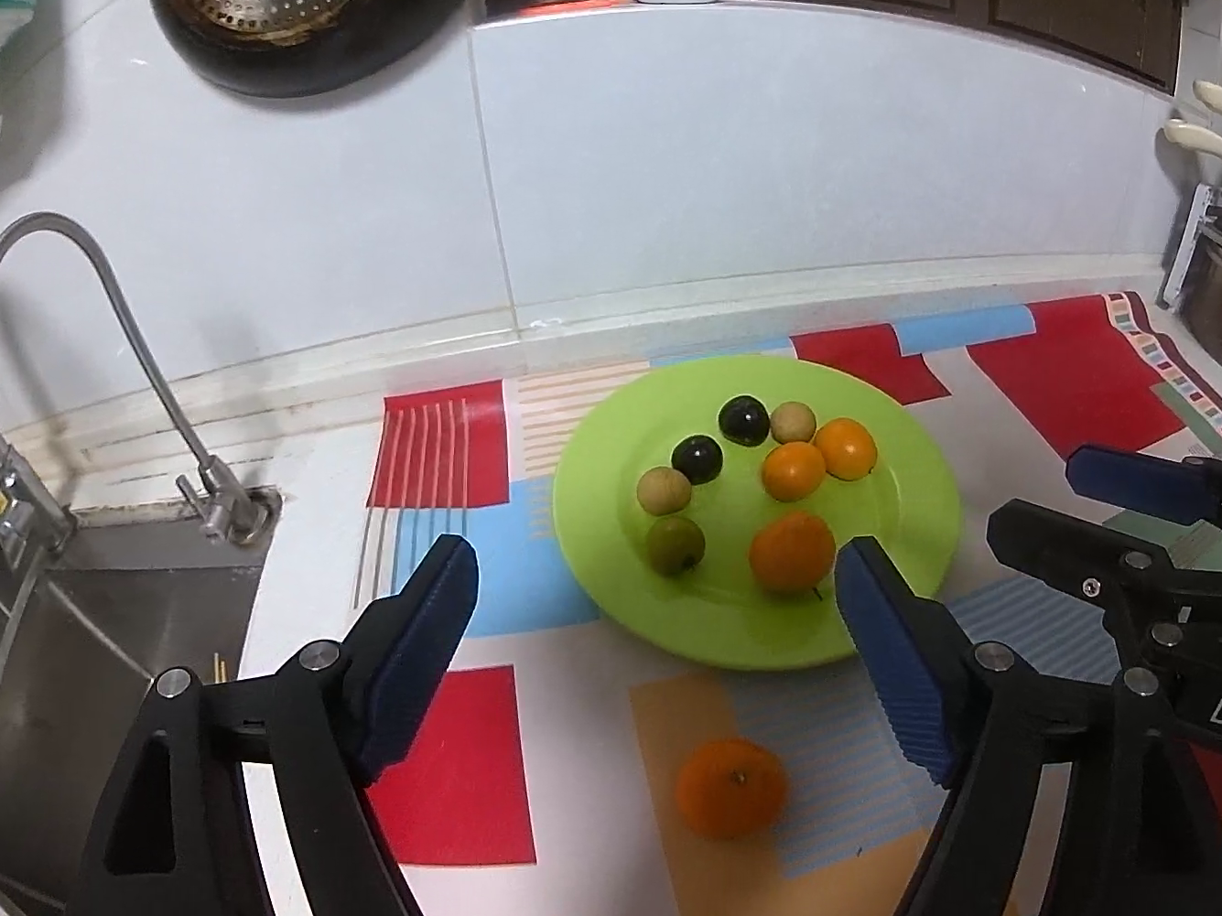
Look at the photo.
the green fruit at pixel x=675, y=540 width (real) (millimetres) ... 27
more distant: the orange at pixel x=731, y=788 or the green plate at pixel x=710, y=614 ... green plate
